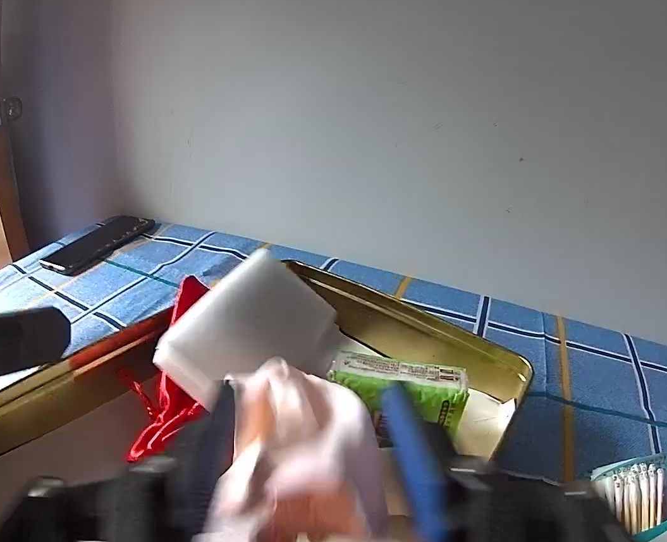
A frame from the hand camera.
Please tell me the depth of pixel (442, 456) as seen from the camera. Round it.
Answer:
0.08 metres
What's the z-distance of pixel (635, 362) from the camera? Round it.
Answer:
0.26 metres
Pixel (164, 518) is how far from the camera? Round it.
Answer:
0.06 metres
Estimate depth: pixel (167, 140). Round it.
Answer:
0.44 metres
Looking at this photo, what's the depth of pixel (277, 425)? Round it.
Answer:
0.11 metres
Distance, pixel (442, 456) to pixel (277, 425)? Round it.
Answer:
0.05 metres
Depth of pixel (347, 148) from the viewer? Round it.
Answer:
0.36 metres
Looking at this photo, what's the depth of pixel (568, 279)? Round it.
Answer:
0.31 metres
